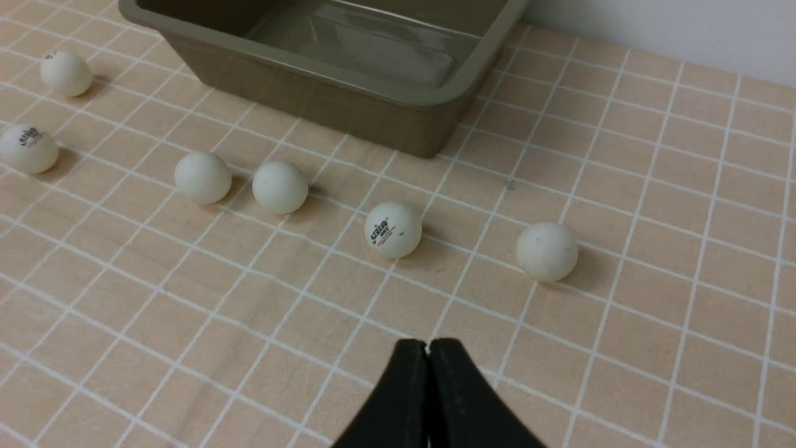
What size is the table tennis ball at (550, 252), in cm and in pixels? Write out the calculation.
Physical size: about 3.8 cm
Opposite edges: (516, 252), (577, 252)
Apparent size = 577 - 516 = 61 px
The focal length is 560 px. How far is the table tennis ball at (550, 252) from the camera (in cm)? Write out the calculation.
Distance from the camera = focal length * physical size / apparent size = 560 * 3.8 / 61 = 34.9 cm
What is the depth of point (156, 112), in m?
0.508
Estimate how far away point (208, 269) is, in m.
0.407
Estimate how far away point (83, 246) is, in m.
0.424
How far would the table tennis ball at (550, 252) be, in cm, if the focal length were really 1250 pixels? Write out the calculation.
Distance from the camera = focal length * physical size / apparent size = 1250 * 3.8 / 61 = 77.9 cm
